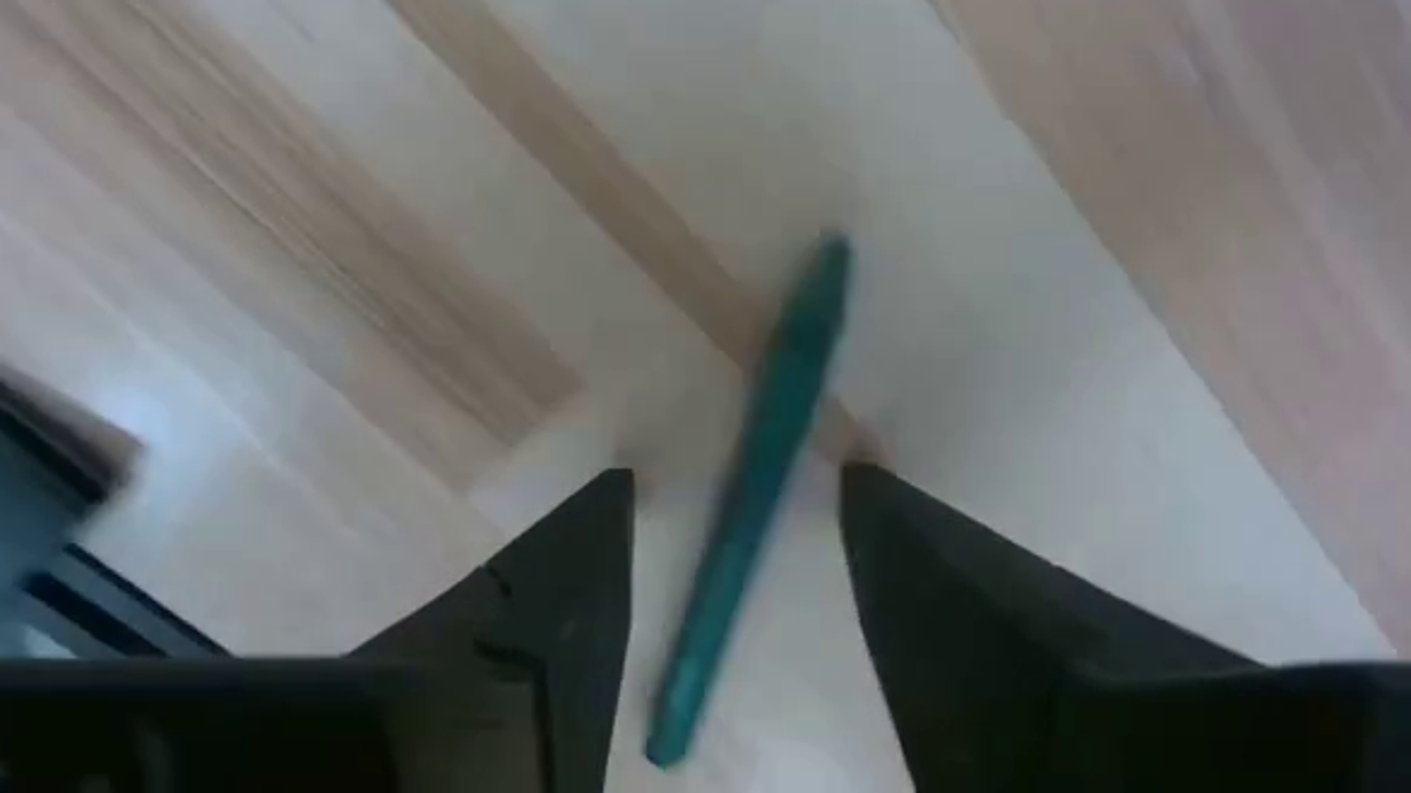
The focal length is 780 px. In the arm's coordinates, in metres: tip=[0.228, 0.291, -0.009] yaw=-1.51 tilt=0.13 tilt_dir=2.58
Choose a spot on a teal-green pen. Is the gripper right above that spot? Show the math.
Teal-green pen: pixel (755, 493)
Going straight down, the gripper lands at: (743, 492)
Offset right in the image: about 0.002 m
Offset up in the image: about 0.000 m
Image right, in the arm's axes = (cos(yaw), sin(yaw)) = (cos(-1.51), sin(-1.51)) = (0.061, -0.998)
Image up, in the arm's axes = (-sin(yaw), cos(yaw)) = (0.998, 0.061)
Move = offset right * image right + offset up * image up = 0.002 * (0.061, -0.998) + 0.000 * (0.998, 0.061) = (0.000, -0.002) m
New position = tip + move = (0.228, 0.291) + (0.000, -0.002) = (0.228, 0.289) m
Distance to move = sqrt(0.000^2 + (-0.002)^2) = 0.002 m
Lined up (within 0.02 m)? 0.002 < 0.02, so yes
